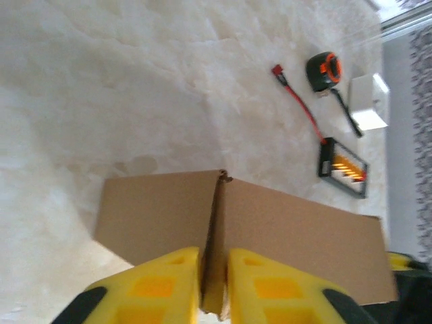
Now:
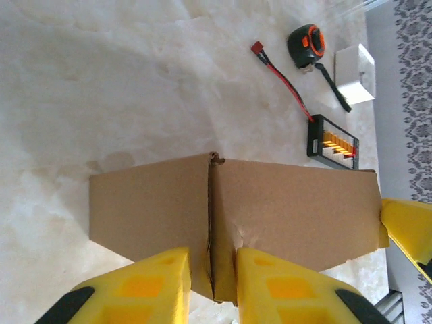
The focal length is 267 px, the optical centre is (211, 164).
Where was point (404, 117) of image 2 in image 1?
[415, 147]
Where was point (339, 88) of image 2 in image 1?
[353, 113]
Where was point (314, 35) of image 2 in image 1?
[331, 62]
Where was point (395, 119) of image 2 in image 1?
[406, 148]
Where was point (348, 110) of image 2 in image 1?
[360, 135]
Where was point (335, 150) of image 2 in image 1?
[344, 173]
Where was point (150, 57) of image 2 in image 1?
[179, 71]
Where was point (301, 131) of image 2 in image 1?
[313, 152]
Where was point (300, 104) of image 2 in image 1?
[314, 126]
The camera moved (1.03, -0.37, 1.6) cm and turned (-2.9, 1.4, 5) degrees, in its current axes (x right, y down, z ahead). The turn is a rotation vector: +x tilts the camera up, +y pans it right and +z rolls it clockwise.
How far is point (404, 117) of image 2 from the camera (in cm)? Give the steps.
In image 1: (415, 147)
Lens distortion: small
Corrected for the turn = (415, 147) rotated by (2.9, -1.4, -5) degrees = (403, 117)
Shift in x = 403 − 404 = -1 px, too small to triangulate
Depth ≈ 61.8 cm
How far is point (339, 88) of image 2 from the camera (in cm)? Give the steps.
In image 1: (353, 113)
Lens distortion: small
Corrected for the turn = (353, 113) rotated by (2.9, -1.4, -5) degrees = (341, 88)
Shift in x = 341 − 339 = 2 px, too small to triangulate
Depth ≈ 47.9 cm
